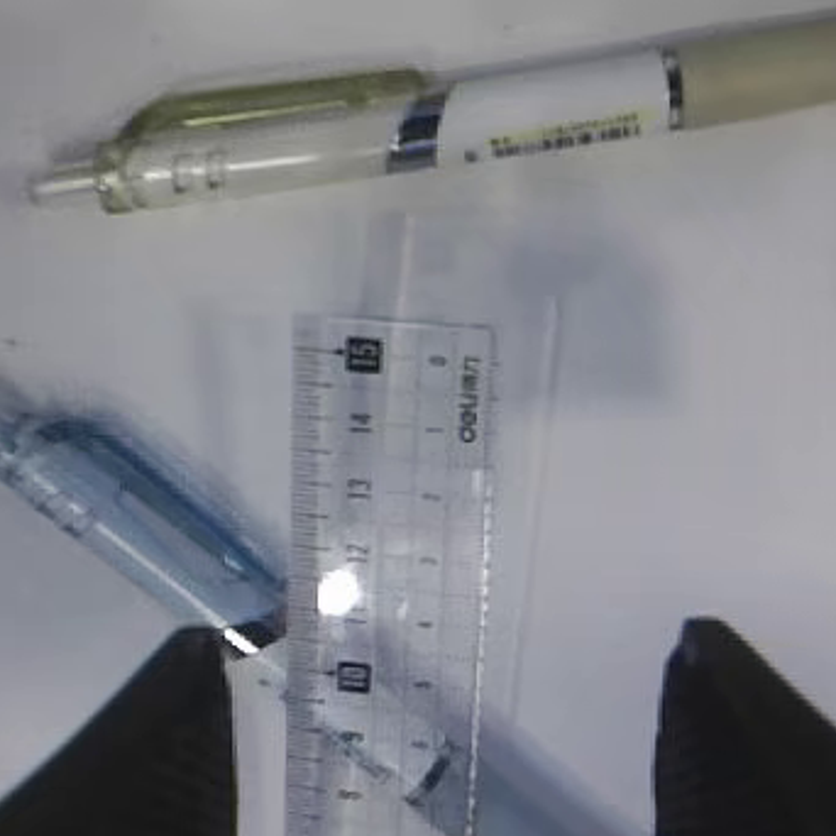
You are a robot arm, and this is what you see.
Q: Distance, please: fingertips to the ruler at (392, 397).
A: 0.055 meters.
